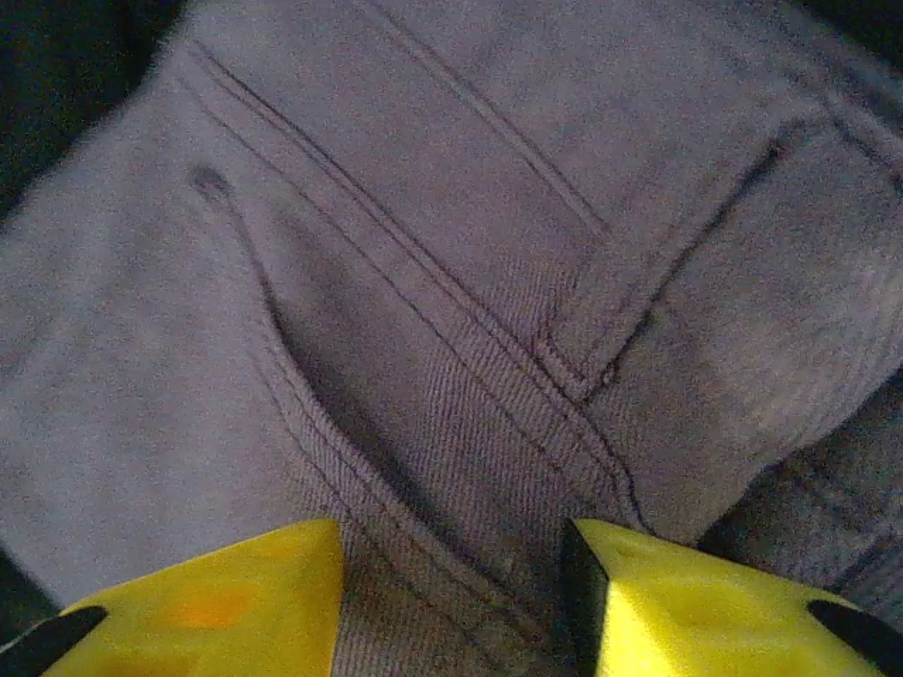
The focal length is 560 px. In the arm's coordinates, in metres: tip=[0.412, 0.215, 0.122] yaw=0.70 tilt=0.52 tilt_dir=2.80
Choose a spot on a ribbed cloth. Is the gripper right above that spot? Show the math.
Ribbed cloth: at (425, 254)
Going straight down, the gripper lands at: (453, 549)
Gap right in the image ~ -0.008 m
Gap up in the image ~ 0.051 m
Image right, in the arm's axes = (cos(yaw), sin(yaw)) = (cos(0.70), sin(0.70)) = (0.765, 0.644)
Image up, in the arm's axes = (-sin(yaw), cos(yaw)) = (-0.644, 0.765)
Move = gap right * image right + gap up * image up = -0.008 * (0.765, 0.644) + 0.051 * (-0.644, 0.765) = (-0.039, 0.034) m
Target = tip + move = (0.412, 0.215) + (-0.039, 0.034) = (0.373, 0.249) m
Length of the move = sqrt((-0.039)**2 + 0.034**2) = 0.052 m
Lined up (within 0.02 m)? 0.052 >= 0.02, so no
